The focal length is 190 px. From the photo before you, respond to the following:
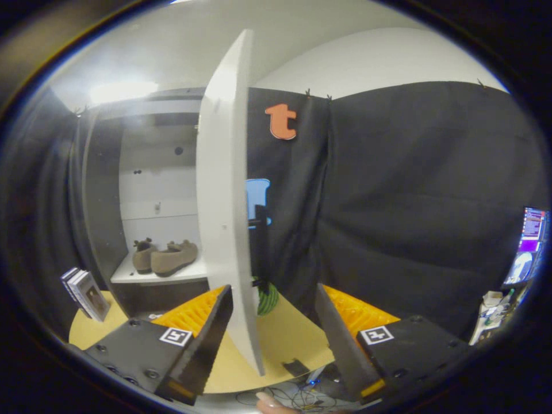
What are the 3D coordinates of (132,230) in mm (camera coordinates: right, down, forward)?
(-596, 102, 612)

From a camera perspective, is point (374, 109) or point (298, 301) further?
point (298, 301)

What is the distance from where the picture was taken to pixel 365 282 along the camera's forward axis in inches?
33.03

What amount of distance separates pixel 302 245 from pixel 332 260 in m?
0.208

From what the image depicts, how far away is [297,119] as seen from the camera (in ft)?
3.167

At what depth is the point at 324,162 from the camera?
104.7 centimetres

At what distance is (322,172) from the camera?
1.053 m

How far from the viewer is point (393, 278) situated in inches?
28.25

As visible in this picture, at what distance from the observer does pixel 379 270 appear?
78.3cm

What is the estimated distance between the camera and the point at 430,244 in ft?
1.911

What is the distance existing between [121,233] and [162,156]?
1.310ft

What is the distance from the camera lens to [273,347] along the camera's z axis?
47.0 centimetres

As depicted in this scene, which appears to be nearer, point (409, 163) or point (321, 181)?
point (409, 163)

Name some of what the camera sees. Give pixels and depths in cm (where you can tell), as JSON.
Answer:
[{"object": "door", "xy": [226, 195]}, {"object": "yellow table", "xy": [286, 339], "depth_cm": 51.4}, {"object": "lit screen", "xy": [531, 244]}, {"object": "cabinet", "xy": [102, 190]}, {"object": "dark handle", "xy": [257, 221]}]

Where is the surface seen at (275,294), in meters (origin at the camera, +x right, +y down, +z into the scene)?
(-0.003, 0.459, 0.783)

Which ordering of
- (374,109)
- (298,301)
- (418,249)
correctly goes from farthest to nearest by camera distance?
1. (298,301)
2. (374,109)
3. (418,249)

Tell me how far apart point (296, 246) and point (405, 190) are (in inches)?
27.65

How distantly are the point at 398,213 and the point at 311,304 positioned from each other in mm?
962
